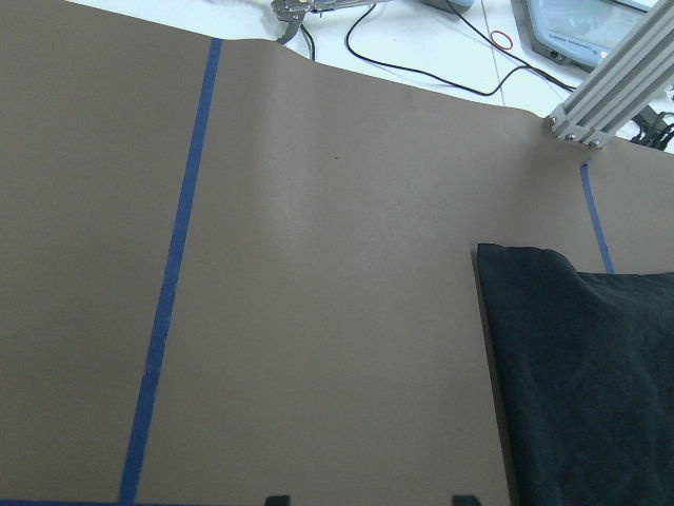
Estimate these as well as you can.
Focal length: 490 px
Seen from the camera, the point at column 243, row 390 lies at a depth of 32.4 centimeters.
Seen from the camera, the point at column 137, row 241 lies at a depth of 35.0 centimeters.
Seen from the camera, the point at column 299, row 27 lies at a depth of 66.4 centimeters.
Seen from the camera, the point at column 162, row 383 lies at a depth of 31.1 centimeters.
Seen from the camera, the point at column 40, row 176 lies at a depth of 35.1 centimeters.
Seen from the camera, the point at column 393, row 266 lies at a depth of 40.4 centimeters.
